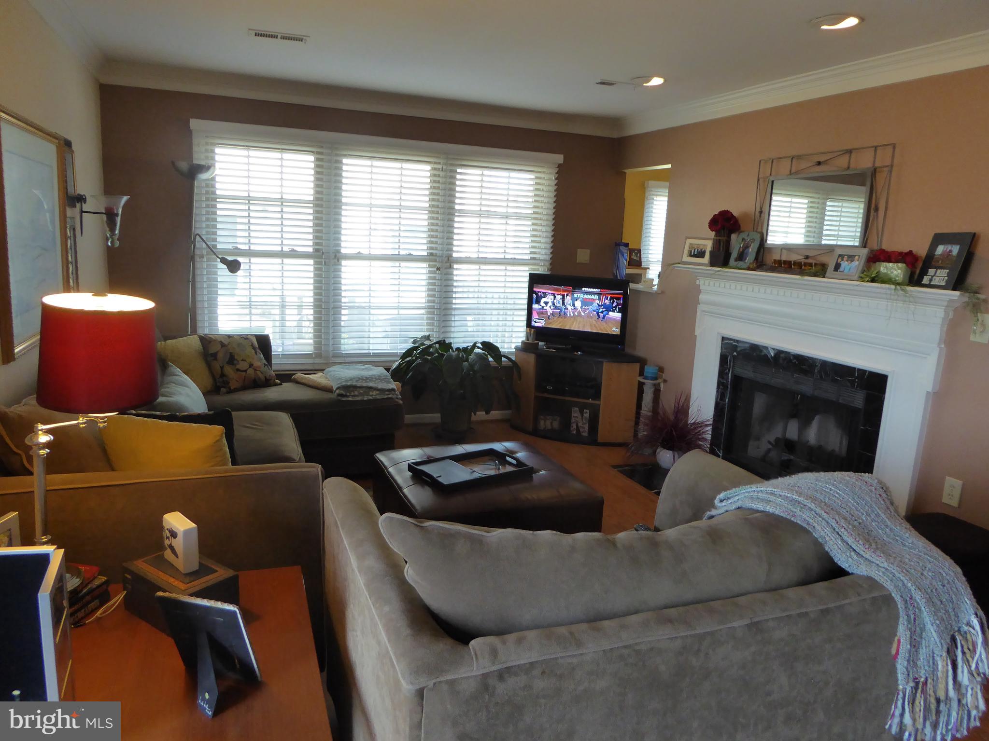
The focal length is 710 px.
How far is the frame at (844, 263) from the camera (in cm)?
353.6
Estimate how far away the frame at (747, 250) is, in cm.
424.0
